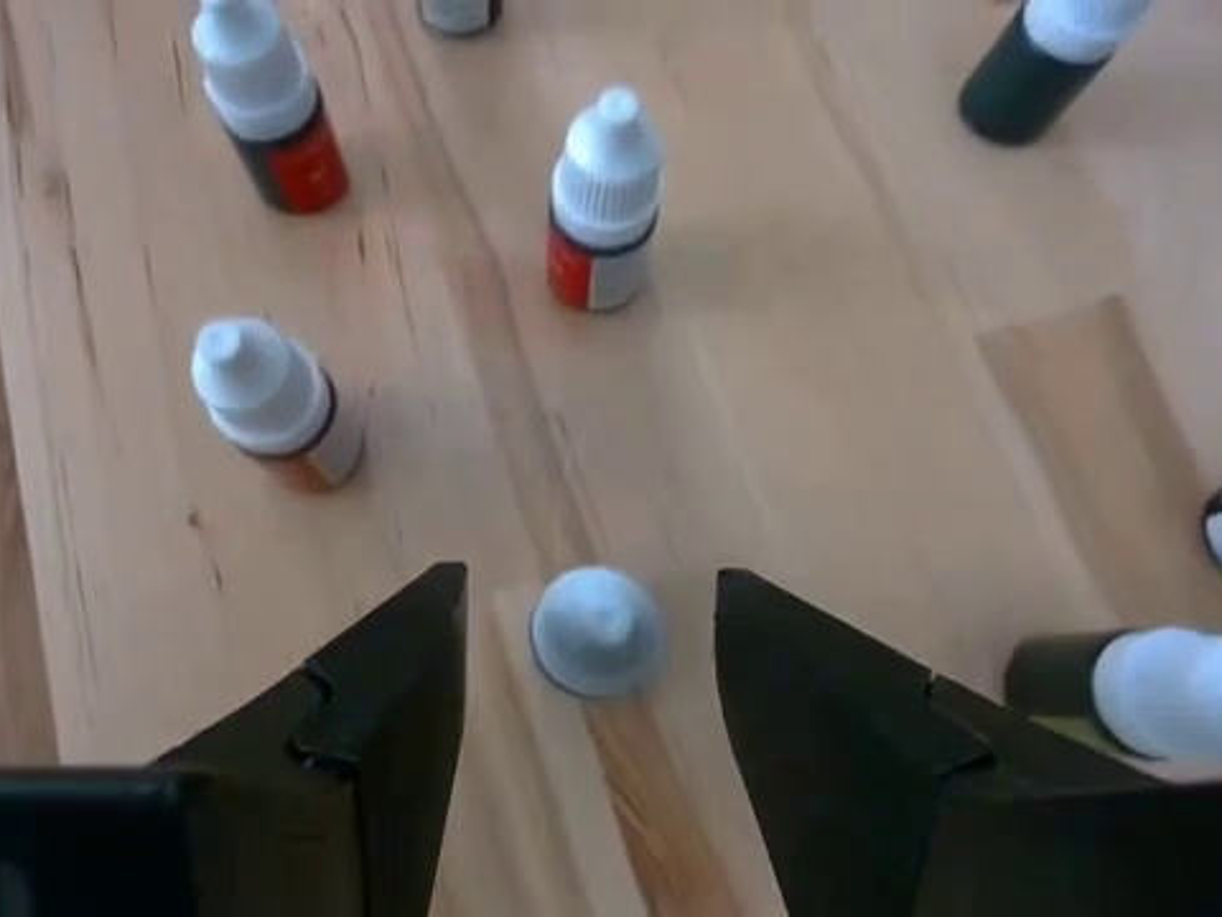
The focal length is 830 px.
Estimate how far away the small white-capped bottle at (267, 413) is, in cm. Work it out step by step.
True span ≈ 1.7 cm
Edges: (242, 447), (311, 355)
Span in pixels = sqrt((311 - 242)^2 + (447 - 355)^2) = 115 px
Distance from the camera = focal length * true span / span in pixels = 830 * 1.7 / 115 = 12.3 cm
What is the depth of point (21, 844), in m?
0.04
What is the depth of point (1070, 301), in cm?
15.8
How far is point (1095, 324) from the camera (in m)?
0.16
